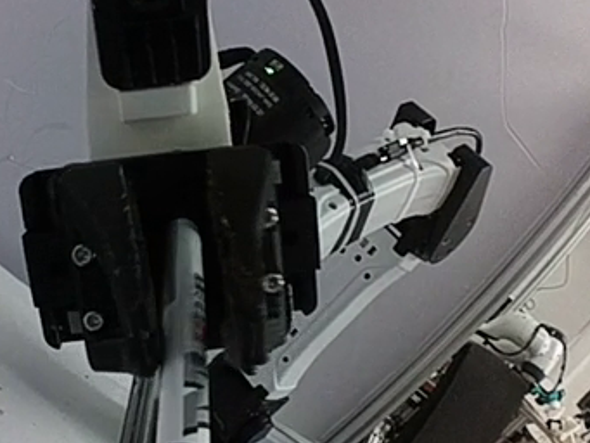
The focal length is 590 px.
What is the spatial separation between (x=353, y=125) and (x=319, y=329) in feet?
0.913

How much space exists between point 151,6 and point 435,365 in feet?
2.450

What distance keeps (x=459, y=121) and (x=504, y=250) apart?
0.193 meters

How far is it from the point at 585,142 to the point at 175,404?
793mm

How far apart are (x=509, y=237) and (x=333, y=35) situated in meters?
0.364

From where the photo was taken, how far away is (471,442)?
142.9 cm

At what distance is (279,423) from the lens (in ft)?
2.737

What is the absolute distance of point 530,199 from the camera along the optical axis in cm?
77.0

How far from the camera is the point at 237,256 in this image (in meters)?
0.146

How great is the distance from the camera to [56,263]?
0.583 ft

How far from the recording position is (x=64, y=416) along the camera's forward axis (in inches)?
21.70

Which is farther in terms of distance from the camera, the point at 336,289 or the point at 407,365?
the point at 407,365

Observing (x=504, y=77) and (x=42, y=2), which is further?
(x=504, y=77)

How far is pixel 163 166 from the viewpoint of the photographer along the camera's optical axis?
0.594ft

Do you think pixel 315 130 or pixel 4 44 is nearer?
pixel 315 130

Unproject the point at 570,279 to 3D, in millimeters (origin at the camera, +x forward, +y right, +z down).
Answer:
(5241, 2644, 559)

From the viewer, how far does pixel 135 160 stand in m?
0.179

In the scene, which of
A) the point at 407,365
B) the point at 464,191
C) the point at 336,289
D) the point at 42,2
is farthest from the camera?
the point at 407,365

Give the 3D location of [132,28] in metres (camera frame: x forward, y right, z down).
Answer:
(0.161, -0.046, -0.056)

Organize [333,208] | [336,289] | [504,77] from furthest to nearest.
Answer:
[504,77], [336,289], [333,208]

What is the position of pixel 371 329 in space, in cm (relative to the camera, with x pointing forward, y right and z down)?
(80.2, 10.7, 14.8)

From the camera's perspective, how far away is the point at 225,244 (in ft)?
0.483

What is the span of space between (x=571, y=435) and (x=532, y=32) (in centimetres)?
256.7
